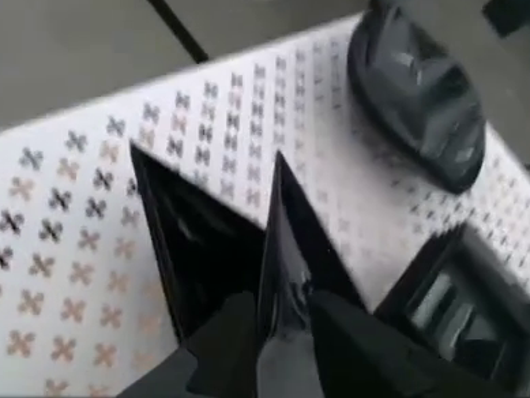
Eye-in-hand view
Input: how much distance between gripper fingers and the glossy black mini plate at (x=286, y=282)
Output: about 0.8 centimetres
